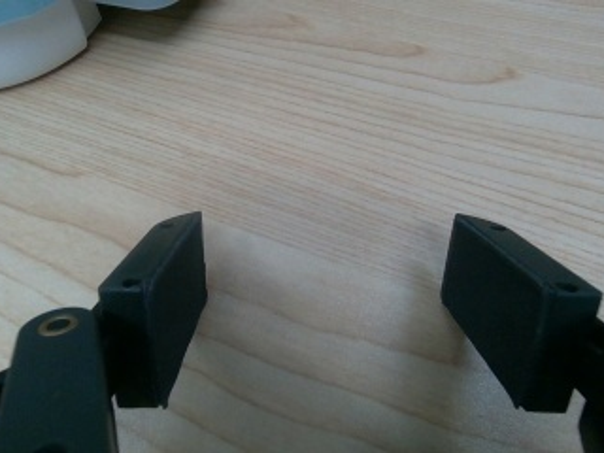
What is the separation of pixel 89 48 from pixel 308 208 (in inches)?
4.22

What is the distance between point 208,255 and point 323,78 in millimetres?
77

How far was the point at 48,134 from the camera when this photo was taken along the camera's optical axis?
0.425 feet

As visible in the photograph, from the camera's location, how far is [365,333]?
10.2 cm

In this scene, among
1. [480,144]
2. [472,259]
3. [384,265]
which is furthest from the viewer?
[480,144]

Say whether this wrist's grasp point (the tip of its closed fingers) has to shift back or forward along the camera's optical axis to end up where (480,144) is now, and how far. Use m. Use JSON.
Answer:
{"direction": "forward", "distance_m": 0.020}

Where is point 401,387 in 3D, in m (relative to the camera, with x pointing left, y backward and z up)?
(-0.023, -0.096, -0.038)

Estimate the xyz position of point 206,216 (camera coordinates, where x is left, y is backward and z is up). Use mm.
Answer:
(27, -117, 3)

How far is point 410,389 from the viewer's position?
0.316 feet

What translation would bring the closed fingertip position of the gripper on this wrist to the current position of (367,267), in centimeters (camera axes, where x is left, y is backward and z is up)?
(-1.3, 0.2, -0.4)

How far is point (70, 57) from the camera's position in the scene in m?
0.14

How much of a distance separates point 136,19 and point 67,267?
10.6 cm

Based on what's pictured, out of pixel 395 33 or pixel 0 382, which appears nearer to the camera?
pixel 0 382

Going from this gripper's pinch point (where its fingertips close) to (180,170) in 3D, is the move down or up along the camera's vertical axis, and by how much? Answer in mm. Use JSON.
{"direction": "up", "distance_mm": 24}

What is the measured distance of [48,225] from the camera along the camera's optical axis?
4.48 inches

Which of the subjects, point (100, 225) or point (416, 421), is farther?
point (100, 225)

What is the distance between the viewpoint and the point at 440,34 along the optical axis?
0.519 feet

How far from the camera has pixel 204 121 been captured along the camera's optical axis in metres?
0.13

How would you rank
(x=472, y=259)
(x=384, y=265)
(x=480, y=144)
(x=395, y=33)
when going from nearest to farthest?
(x=472, y=259), (x=384, y=265), (x=480, y=144), (x=395, y=33)

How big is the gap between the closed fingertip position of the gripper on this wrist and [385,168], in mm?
35

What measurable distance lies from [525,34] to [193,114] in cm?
12.9

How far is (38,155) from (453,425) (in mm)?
139

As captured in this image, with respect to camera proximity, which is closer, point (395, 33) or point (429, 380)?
point (429, 380)

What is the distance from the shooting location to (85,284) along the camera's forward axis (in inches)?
4.17

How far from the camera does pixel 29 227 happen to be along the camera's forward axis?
0.372 feet

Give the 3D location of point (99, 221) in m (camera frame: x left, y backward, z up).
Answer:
(0.058, -0.115, 0.001)
